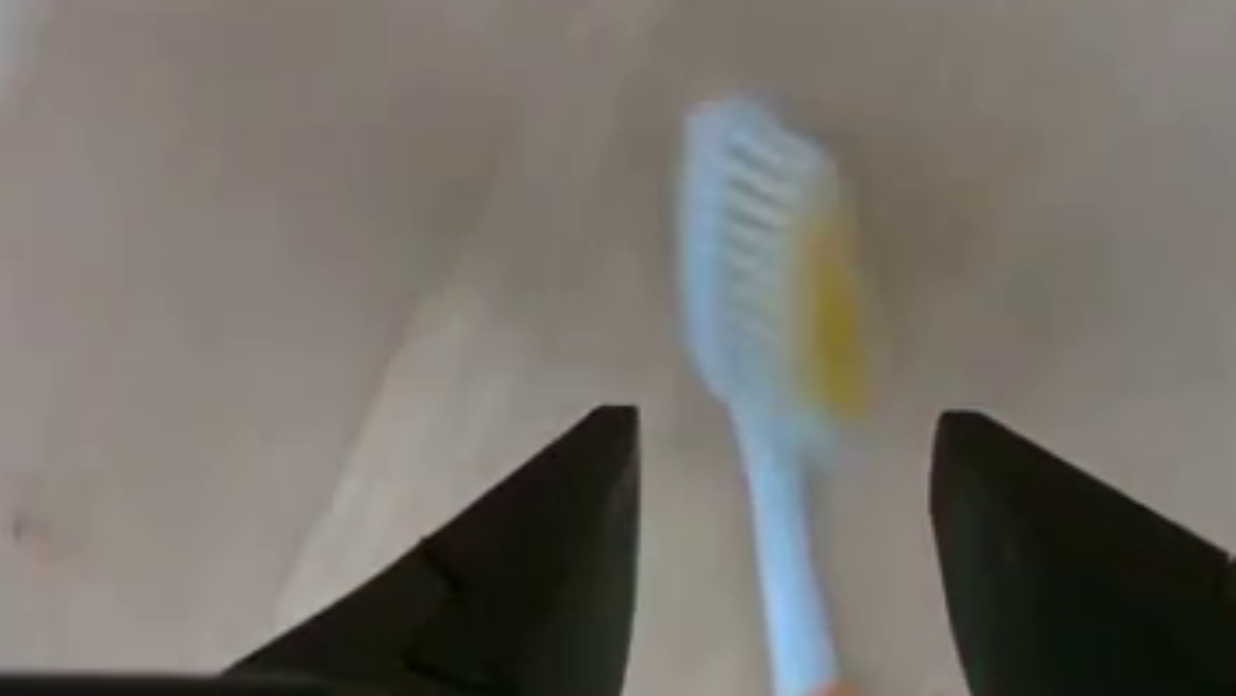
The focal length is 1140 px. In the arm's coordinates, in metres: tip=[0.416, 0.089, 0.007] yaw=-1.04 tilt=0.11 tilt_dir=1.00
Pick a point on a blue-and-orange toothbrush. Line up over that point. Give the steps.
Blue-and-orange toothbrush: at (782, 459)
Spot straight below the gripper: (781, 416)
Gap right in the image ≈ 0.001 m
Gap up in the image ≈ -0.005 m
Image right, in the arm's axes = (cos(yaw), sin(yaw)) = (cos(-1.04), sin(-1.04)) = (0.506, -0.862)
Image up, in the arm's axes = (-sin(yaw), cos(yaw)) = (0.862, 0.506)
Move = gap right × image right + gap up × image up = 0.001 × (0.506, -0.862) + (-0.005) × (0.862, 0.506) = (-0.004, -0.003) m
Target = tip + move = (0.416, 0.089) + (-0.004, -0.003) = (0.412, 0.086) m
Distance to move = √((-0.004)² + (-0.003)²) = 0.005 m
Lined up already (within 0.02 m)? 0.005 < 0.02, so yes
